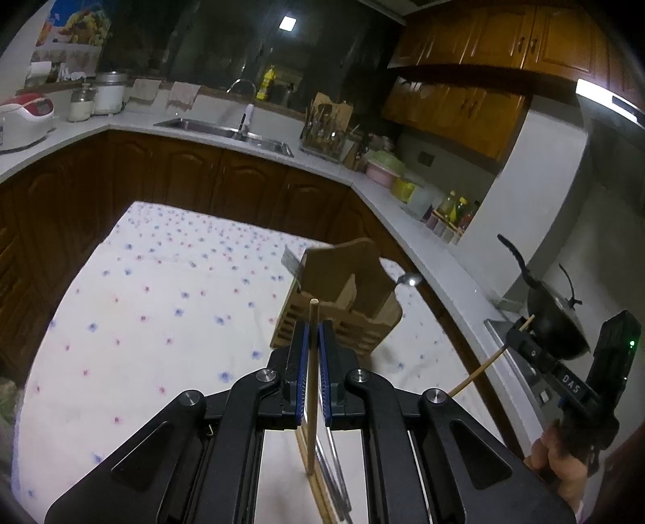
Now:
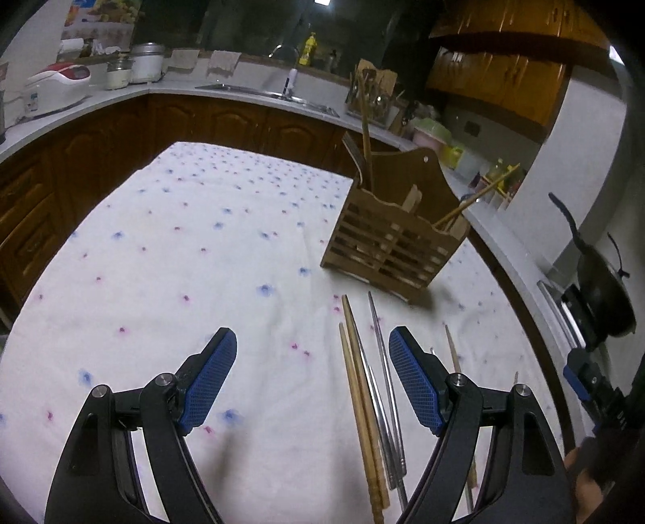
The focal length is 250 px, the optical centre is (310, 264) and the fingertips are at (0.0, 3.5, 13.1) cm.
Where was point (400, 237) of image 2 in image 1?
[337, 327]
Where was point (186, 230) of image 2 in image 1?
[151, 320]
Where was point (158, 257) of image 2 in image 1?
[131, 350]
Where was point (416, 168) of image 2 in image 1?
[353, 260]
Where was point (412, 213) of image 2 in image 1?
[347, 309]
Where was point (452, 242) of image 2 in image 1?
[384, 327]
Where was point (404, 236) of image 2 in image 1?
[341, 326]
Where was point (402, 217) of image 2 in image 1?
[338, 313]
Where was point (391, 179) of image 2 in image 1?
[328, 269]
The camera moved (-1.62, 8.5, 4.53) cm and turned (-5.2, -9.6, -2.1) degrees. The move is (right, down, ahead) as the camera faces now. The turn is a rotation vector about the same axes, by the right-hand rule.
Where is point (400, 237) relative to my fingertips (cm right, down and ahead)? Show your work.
Match in image 1: (337, 327)
Lens distortion: small
Without the rotation = (337, 327) rotated by (5.2, 9.6, 2.1) degrees = (378, 307)
Shift in y = 307 - 237 = 70 px
Pixels from centre = 307 - 264 = 43 px
Depth = (focal length * move down - pixels from centre * move ahead) / shift = (250 * 8.5 - 43 * 4.53) / 70 = (2125 - 194.79) / 70 = 1930.21 / 70 = 27.6 cm
Right of the camera ~ 10.5 cm
Down from the camera ~ -3.2 cm
From the fingertips = (right, down, depth) - fingertips = (10.5, -3.2, 27.6) - (0.0, 3.5, 13.1) = (10.5, -6.7, 14.5) cm
Between the fingers? no
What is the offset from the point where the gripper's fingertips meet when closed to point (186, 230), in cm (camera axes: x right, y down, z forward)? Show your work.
Match in image 1: (151, 320)
Lens distortion: too large to triangulate
Depth ~ 28.6 cm
Right of the camera ~ -15.8 cm
Down from the camera ~ -4.3 cm
From the fingertips = (right, down, depth) - fingertips = (-15.8, -4.3, 28.6) - (0.0, 3.5, 13.1) = (-15.8, -7.8, 15.5) cm
Between the fingers? no
